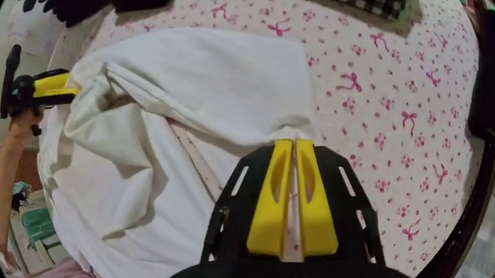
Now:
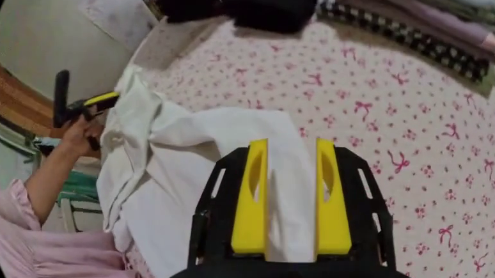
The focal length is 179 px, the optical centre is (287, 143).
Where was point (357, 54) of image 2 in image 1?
[228, 10]
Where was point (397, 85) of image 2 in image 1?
[275, 37]
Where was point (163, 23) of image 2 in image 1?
[65, 29]
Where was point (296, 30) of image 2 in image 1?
[167, 1]
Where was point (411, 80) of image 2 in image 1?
[294, 28]
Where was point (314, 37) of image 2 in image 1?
[185, 3]
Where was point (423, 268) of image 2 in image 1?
hidden
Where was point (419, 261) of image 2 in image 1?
hidden
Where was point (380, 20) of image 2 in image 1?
out of view
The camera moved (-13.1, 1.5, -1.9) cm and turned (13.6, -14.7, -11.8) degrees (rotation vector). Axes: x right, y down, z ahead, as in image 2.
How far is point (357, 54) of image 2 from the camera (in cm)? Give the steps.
Same point in image 1: (228, 10)
Lens distortion: too large to triangulate
Estimated depth ≈ 32.8 cm
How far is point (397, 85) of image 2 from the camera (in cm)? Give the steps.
Same point in image 1: (275, 37)
Lens distortion: too large to triangulate
Estimated depth ≈ 28.8 cm
